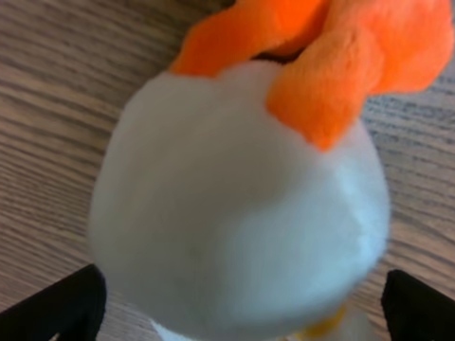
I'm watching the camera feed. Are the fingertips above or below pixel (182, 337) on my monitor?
Above
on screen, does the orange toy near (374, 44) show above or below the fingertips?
Above
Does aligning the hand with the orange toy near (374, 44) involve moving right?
Yes
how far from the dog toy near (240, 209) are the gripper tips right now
0.039 metres
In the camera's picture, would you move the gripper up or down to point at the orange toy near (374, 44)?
Up
